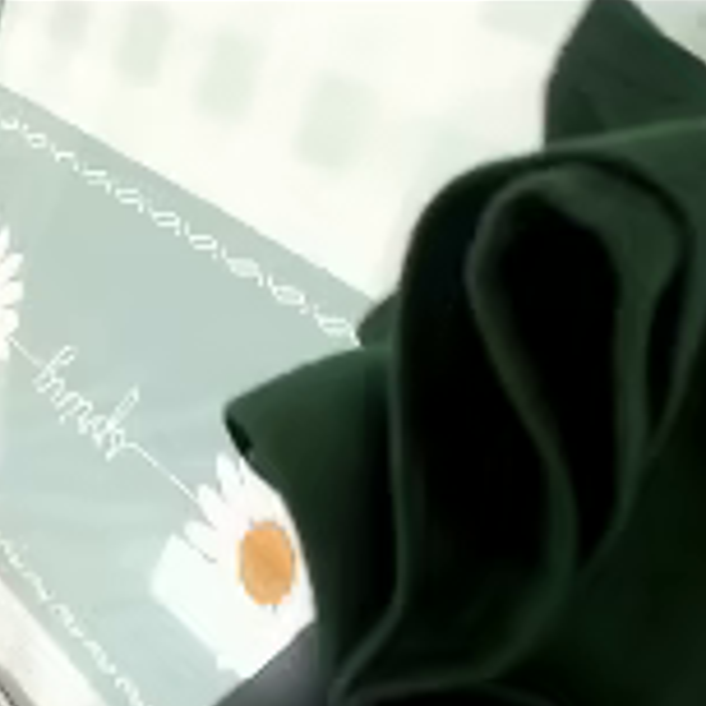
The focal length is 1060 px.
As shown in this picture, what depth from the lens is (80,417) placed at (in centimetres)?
62.0

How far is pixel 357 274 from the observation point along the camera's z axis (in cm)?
48.3

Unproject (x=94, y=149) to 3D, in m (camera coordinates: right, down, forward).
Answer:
(-0.152, -0.119, 0.633)

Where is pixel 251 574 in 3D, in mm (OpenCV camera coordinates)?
(-50, 109, 511)

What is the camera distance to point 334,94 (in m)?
0.502

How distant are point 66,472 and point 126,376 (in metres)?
0.080

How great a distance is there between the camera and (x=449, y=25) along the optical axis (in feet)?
1.502

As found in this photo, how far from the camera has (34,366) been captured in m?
0.658

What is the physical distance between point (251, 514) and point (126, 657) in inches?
5.07

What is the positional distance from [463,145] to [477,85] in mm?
24

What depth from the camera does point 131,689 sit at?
56.6cm

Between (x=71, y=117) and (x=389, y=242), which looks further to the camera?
(x=71, y=117)

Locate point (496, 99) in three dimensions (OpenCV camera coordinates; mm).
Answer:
(58, -102, 438)

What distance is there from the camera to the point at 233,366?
534 millimetres

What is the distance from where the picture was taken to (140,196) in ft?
1.959

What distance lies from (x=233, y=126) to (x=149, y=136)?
70 mm

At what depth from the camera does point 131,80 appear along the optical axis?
0.613 meters

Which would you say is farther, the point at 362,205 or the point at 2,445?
the point at 2,445

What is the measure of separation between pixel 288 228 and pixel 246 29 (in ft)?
0.359

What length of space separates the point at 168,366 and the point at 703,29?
313 mm

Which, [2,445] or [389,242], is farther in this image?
[2,445]
